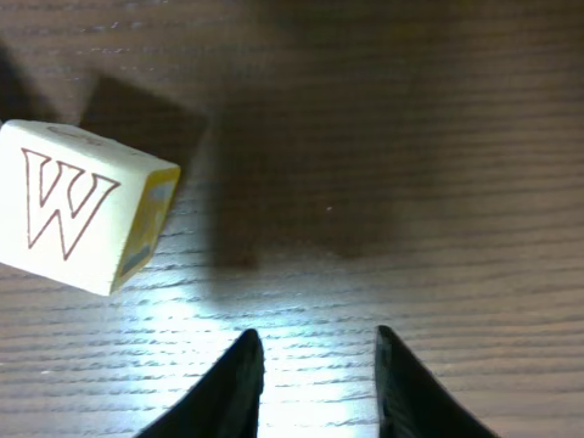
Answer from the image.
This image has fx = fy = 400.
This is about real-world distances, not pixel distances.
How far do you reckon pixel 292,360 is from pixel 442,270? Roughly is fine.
0.05 m
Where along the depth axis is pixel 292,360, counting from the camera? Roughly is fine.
0.12 m
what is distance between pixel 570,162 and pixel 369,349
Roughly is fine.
0.09 m
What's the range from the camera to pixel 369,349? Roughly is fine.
0.13 m
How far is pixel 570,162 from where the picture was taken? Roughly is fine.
0.12 m
